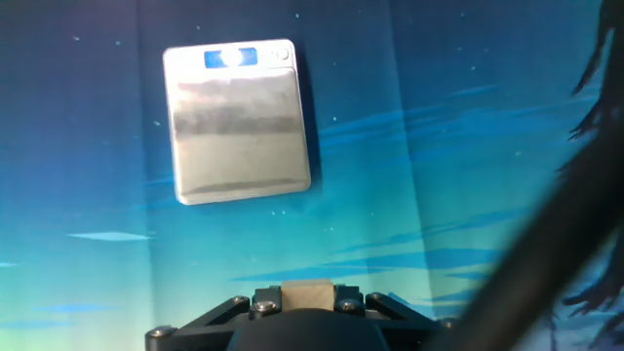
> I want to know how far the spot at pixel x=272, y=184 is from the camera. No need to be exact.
14 inches
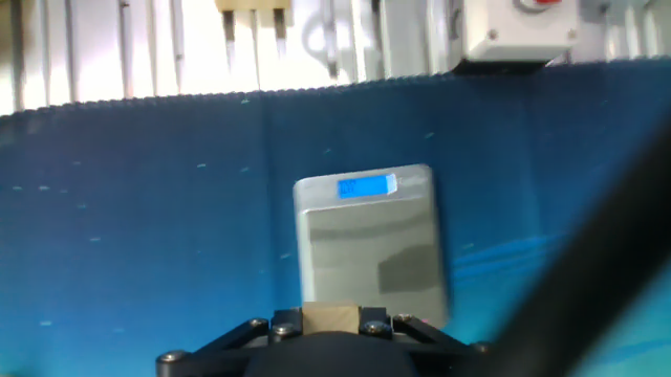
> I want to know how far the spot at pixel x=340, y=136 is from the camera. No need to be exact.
16 inches
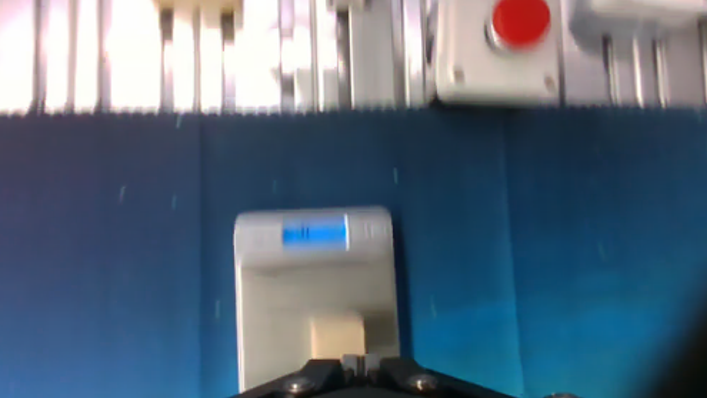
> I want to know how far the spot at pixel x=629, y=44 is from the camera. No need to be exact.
19 inches
